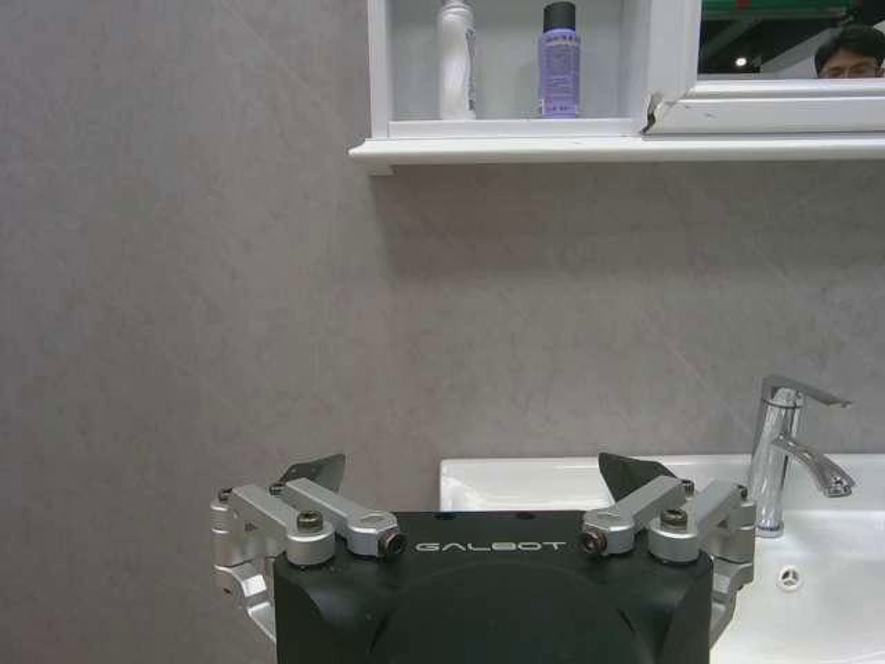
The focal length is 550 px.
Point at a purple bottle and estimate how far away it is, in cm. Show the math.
Location: (560, 42)
Edges: (539, 60), (580, 60)
Span in the image = 580 − 539 = 41 px
Actual span ≈ 4.2 cm
Depth = focal length × actual span ÷ span in the image = 550 × 4.2 ÷ 41 = 56.3 cm
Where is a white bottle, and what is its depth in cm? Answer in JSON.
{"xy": [457, 31], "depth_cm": 56.5}
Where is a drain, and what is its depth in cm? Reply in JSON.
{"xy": [788, 577], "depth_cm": 61.4}
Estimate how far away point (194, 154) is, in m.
0.67
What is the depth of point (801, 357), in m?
0.70
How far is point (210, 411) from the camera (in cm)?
72.5
